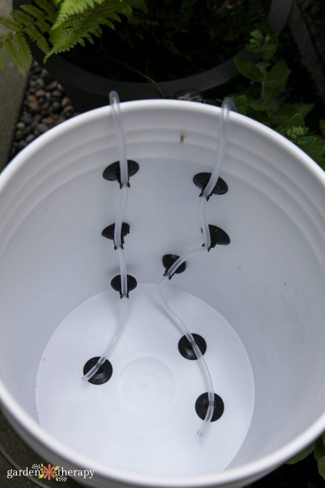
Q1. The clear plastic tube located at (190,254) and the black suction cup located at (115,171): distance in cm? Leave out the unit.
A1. 14.6

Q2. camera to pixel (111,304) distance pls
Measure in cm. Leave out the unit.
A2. 85.7

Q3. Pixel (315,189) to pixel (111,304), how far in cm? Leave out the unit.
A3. 32.0

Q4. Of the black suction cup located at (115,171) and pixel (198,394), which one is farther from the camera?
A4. pixel (198,394)

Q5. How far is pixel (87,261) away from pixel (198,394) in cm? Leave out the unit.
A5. 20.3

